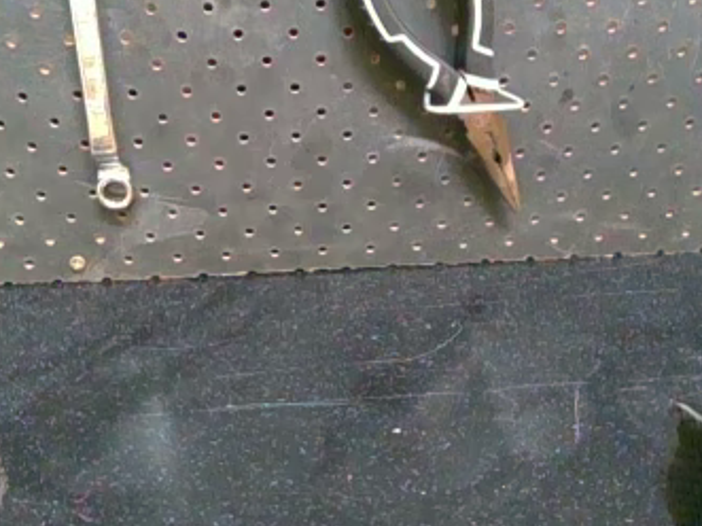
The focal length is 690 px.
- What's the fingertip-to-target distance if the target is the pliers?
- around 257 mm
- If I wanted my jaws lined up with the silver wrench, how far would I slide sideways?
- left by 118 mm
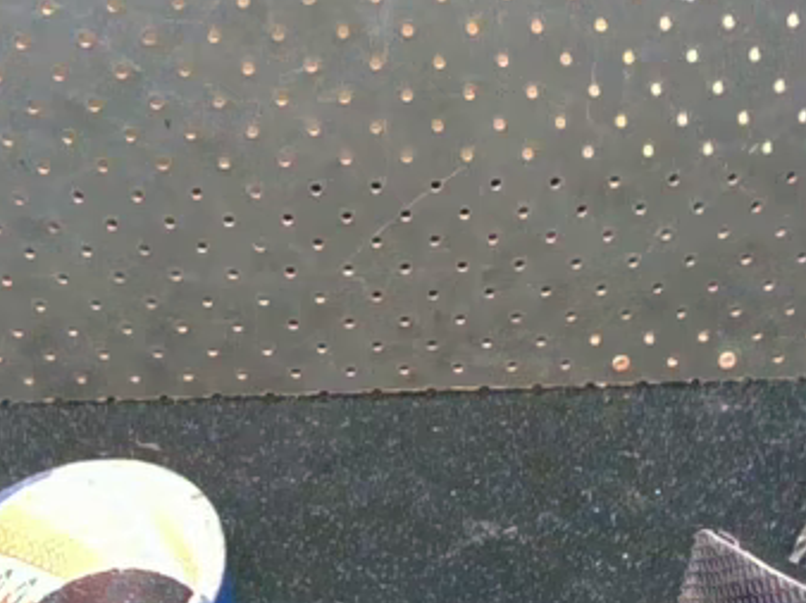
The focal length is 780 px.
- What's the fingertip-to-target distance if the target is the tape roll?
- around 208 mm
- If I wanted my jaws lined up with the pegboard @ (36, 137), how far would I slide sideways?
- left by 131 mm
